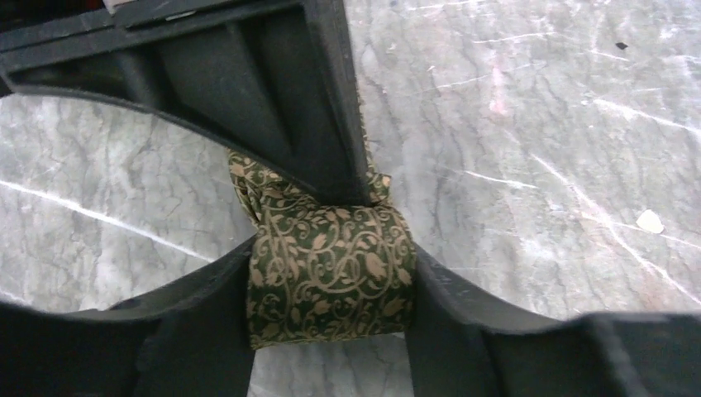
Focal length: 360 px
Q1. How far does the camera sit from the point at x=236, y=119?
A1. 11.9 centimeters

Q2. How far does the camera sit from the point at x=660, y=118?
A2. 16.0 centimeters

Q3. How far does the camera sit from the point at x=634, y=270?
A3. 14.9 centimeters

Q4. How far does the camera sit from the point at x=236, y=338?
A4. 10.2 centimeters

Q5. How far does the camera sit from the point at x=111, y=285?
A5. 15.8 centimeters

